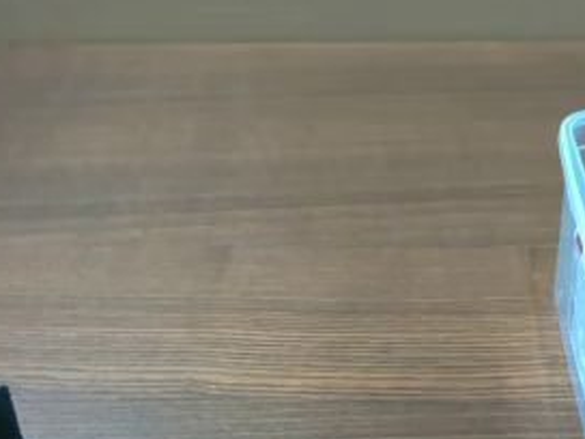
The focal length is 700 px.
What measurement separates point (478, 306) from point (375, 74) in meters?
0.267

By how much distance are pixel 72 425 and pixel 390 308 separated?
152 mm

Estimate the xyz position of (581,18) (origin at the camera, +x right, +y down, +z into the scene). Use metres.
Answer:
(0.255, -0.177, 0.583)

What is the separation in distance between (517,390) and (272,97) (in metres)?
0.306

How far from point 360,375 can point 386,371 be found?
1.2 cm

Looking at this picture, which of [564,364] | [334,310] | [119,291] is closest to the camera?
[564,364]

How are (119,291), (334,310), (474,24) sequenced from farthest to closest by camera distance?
(474,24) → (119,291) → (334,310)

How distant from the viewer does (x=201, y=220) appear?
1.362 feet

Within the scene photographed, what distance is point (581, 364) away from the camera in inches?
10.76

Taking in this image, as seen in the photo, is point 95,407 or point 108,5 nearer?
point 95,407

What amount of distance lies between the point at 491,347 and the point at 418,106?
0.235 m

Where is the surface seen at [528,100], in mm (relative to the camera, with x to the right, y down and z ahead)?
(177, -89, 505)

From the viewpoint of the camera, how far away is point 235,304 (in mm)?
358

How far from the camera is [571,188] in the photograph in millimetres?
256

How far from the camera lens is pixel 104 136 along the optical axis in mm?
503

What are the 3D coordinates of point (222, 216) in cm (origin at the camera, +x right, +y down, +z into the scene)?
(-4.0, -0.3, 41.7)

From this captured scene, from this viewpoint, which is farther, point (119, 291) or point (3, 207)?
point (3, 207)

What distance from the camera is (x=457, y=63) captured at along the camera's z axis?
0.559 m

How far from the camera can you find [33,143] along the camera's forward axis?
1.644ft

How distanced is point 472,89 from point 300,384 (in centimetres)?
30.2

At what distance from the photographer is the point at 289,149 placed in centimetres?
47.2

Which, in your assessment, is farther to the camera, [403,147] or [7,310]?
[403,147]

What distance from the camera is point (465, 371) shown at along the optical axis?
1.023 ft
